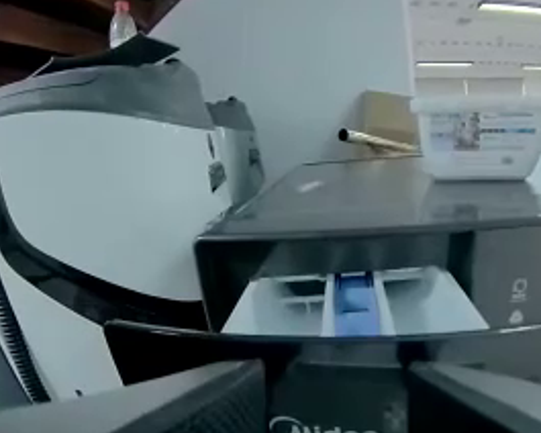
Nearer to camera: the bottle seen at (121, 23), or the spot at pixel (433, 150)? It's the spot at pixel (433, 150).
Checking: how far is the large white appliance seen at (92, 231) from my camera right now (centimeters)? About 42.0 centimeters from the camera.
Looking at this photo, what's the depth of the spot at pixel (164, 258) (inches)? Roughly 18.2 inches.
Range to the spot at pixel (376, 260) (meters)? It's about 0.199 meters away.
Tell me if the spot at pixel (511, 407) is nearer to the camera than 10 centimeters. Yes.
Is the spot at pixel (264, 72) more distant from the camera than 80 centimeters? Yes.
